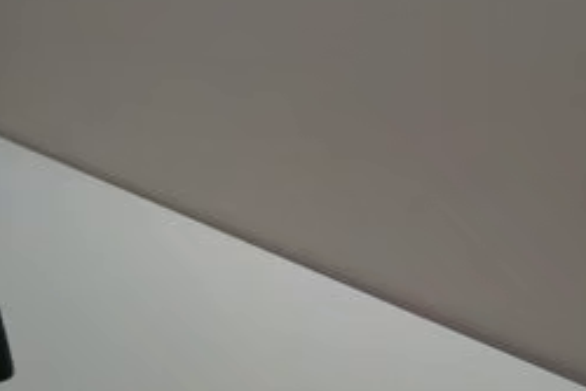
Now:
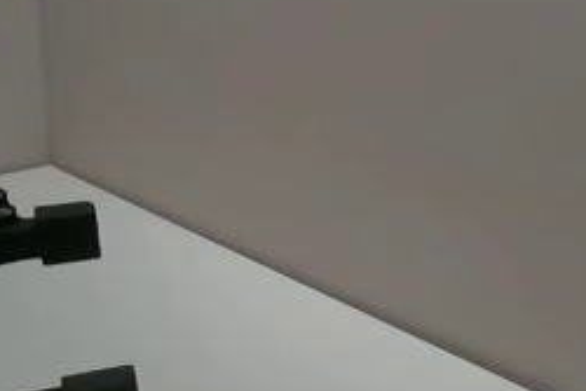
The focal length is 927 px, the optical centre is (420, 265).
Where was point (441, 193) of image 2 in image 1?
[366, 136]
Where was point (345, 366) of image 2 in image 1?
[275, 317]
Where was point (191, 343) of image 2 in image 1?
[114, 299]
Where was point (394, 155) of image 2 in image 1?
[317, 99]
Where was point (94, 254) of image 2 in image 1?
out of view
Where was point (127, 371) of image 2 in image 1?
out of view
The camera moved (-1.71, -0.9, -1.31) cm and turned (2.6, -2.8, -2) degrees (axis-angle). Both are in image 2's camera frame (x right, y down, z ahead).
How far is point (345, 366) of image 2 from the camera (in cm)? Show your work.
In image 1: (275, 317)
Lens distortion: small
With the camera's turn undone = (275, 317) rotated by (-2.6, 2.8, 2) degrees = (318, 355)
Shift in x = 318 - 345 = -27 px
Pixels from centre = 318 - 420 = -102 px
Depth = (focal length × move right - pixels from centre × move ahead) / shift = (927 × (-1.71) - (-102) × (-1.31)) / (-27) = (-1585.17 - 133.62) / (-27) = -1718.79 / (-27) = 63.7 cm
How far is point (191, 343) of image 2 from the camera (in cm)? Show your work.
In image 1: (114, 299)
Lens distortion: small
With the camera's turn undone = (114, 299) rotated by (-2.6, 2.8, 2) degrees = (161, 331)
Shift in x = 161 - 191 = -30 px
Pixels from centre = 161 - 420 = -259 px
Depth = (focal length × move right - pixels from centre × move ahead) / shift = (927 × (-1.71) - (-259) × (-1.31)) / (-30) = (-1585.17 - 339.29) / (-30) = -1924.46 / (-30) = 64.1 cm
